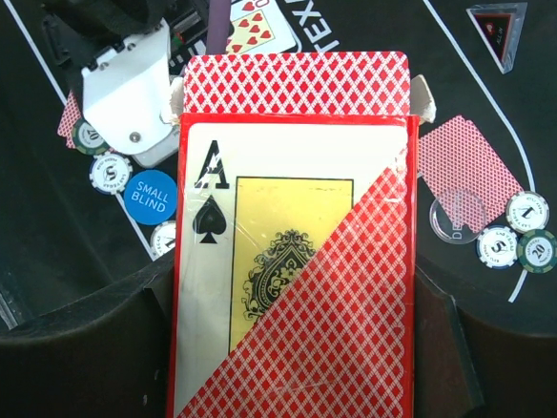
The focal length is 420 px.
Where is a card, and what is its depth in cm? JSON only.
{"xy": [274, 188], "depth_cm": 11.0}
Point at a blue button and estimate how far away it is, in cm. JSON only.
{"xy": [151, 193], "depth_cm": 37.6}
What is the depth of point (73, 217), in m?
0.378
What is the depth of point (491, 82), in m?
0.388
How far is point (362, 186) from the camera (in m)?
0.108
